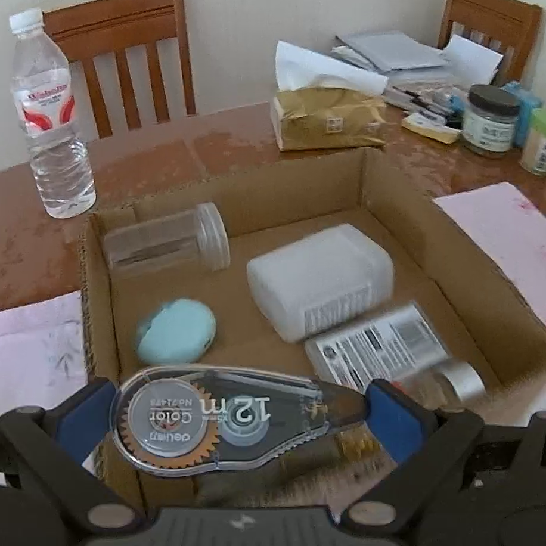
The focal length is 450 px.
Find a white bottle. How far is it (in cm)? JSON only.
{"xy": [319, 275], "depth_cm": 28.3}
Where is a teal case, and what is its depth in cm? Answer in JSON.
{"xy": [175, 329], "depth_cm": 28.5}
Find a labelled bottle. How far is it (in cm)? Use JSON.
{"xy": [384, 347], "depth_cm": 27.3}
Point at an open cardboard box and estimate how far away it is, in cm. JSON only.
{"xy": [455, 231], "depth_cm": 28.4}
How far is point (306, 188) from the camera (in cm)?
37.6
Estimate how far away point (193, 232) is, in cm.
33.1
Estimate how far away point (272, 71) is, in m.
1.251
